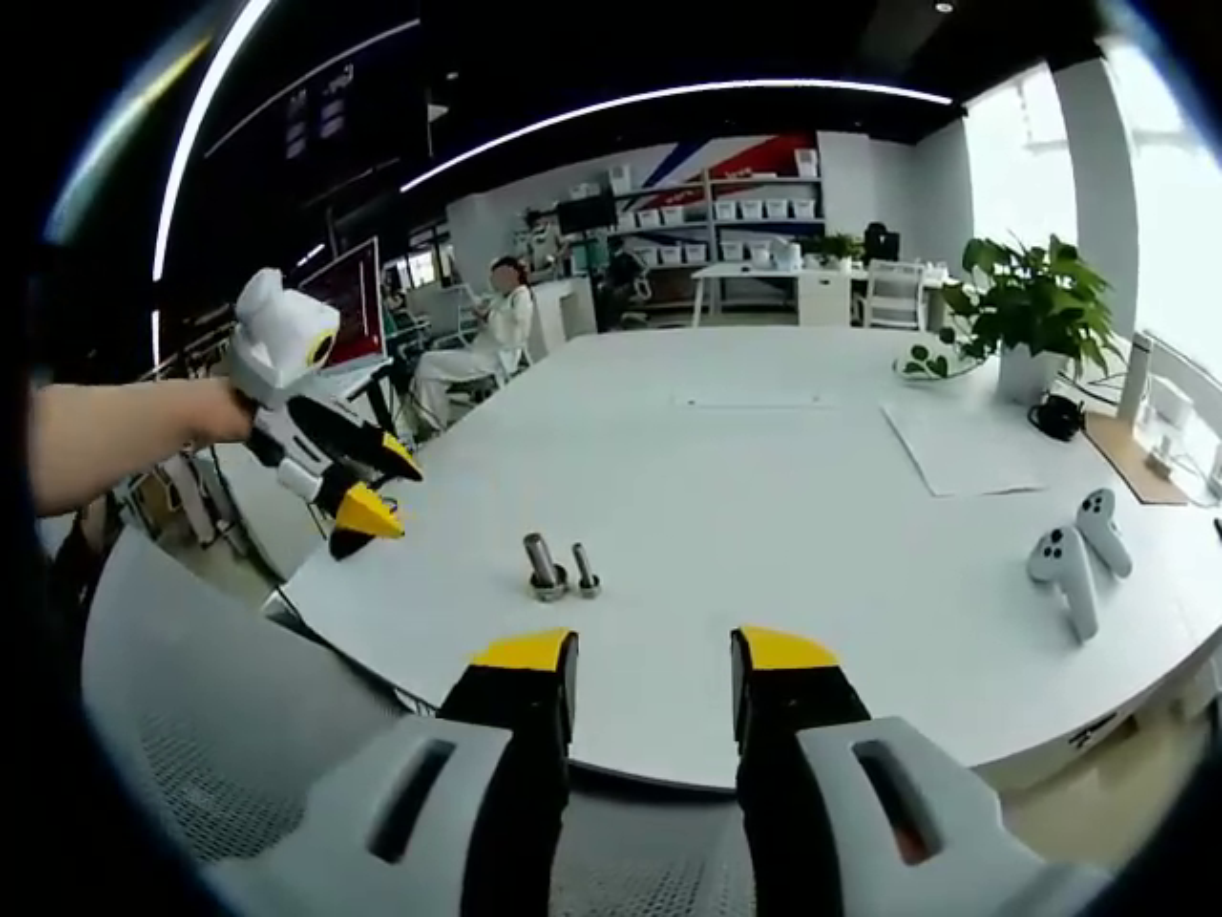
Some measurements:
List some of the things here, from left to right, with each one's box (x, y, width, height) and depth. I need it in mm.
black monitor: [556, 193, 63, 42], 3668 mm
white storage bin: [609, 164, 23, 31], 4750 mm
white storage bin: [720, 241, 25, 21], 4728 mm
green potted plant: [802, 233, 63, 34], 2773 mm
white chair: [861, 260, 65, 71], 2397 mm
white paper sheet: [882, 403, 164, 94], 458 mm

